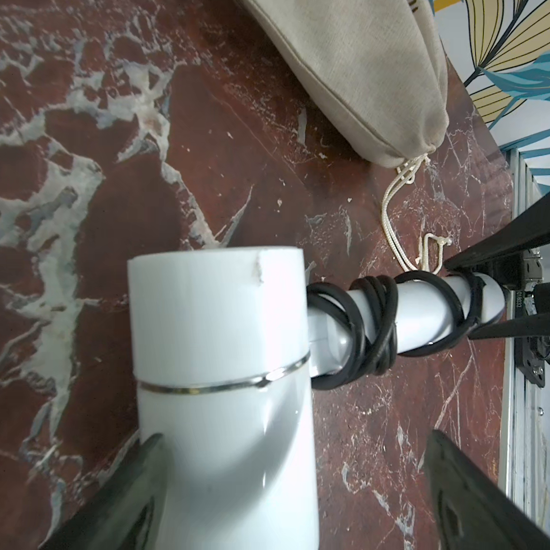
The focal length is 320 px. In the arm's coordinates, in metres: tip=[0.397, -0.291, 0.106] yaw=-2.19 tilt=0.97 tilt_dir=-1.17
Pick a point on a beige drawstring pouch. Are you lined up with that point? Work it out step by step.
Beige drawstring pouch: at (352, 30)
Where the gripper would land if lowered vertically: (283, 440)
Offset right in the image ≈ 0.063 m
Offset up in the image ≈ 0.220 m
Image right, in the arm's axes = (cos(yaw), sin(yaw)) = (cos(-2.19), sin(-2.19)) = (-0.580, -0.814)
Image up, in the arm's axes = (-sin(yaw), cos(yaw)) = (0.814, -0.580)
Move = offset right × image right + offset up × image up = 0.063 × (-0.580, -0.814) + 0.220 × (0.814, -0.580) = (0.143, -0.179) m
Target = tip + move = (0.397, -0.291) + (0.143, -0.179) = (0.540, -0.470) m
Distance to move = √(0.143² + (-0.179)²) = 0.229 m
Lined up (within 0.02 m)? 0.229 ≥ 0.02, so no
